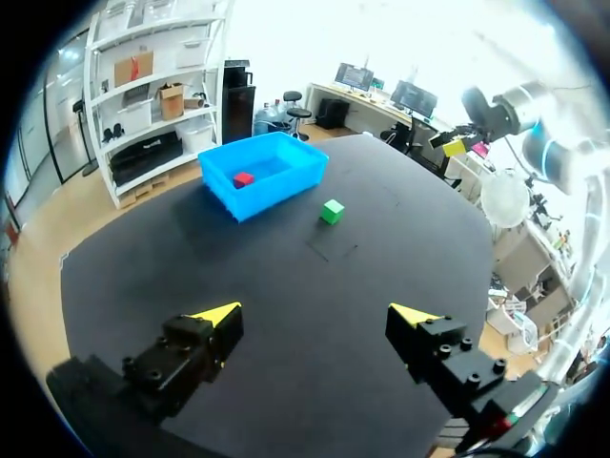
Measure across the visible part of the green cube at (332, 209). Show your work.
True span ≈ 4.5 cm
Opposite edges: (327, 223), (337, 201)
Span in the image = √((337 − 327)² + (223 − 201)²) = 24 px
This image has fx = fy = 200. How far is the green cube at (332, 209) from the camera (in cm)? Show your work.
Distance = focal length × true span ÷ span in the image = 200 × 4.5 ÷ 24 = 37.5 cm
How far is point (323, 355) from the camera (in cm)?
21.6
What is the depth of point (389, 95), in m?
2.335
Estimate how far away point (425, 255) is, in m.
0.372
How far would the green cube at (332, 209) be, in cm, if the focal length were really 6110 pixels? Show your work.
Distance = focal length × true span ÷ span in the image = 6110 × 4.5 ÷ 24 = 1145.6 cm
